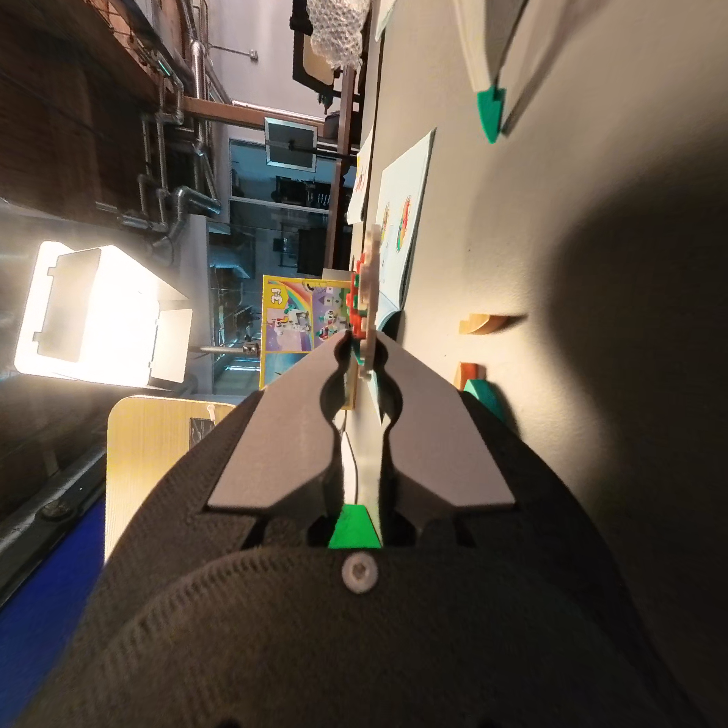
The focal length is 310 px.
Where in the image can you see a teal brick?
(486, 396)

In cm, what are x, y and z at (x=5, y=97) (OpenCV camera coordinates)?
(-293.5, -218.4, 250.1)

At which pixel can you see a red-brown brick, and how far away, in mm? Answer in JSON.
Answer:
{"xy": [471, 374], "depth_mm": 139}

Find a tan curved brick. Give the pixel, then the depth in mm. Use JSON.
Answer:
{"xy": [488, 323], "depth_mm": 123}

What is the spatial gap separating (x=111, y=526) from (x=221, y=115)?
5442 millimetres

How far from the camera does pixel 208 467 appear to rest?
0.072 metres

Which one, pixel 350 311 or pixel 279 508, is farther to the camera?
pixel 350 311

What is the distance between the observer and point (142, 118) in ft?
12.718

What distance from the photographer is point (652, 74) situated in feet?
0.240

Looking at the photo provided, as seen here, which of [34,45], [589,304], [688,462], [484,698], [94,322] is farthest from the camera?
[34,45]

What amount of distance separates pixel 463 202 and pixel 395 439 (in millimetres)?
142

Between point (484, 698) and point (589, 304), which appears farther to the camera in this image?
point (589, 304)

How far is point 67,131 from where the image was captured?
301.2 cm

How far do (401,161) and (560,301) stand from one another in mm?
251

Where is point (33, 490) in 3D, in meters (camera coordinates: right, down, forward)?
(-2.973, 1.133, 2.745)

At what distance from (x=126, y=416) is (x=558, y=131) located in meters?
0.587

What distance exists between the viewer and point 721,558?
56mm

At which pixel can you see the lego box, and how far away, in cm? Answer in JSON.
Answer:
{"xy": [291, 327], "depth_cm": 43.7}

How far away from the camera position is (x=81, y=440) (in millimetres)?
3264

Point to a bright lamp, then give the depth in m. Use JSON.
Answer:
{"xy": [98, 315], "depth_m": 0.464}

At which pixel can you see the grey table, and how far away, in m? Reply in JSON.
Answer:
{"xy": [551, 236], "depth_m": 0.101}

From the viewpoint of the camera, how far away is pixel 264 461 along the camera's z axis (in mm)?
73

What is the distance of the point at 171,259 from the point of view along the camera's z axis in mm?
4412
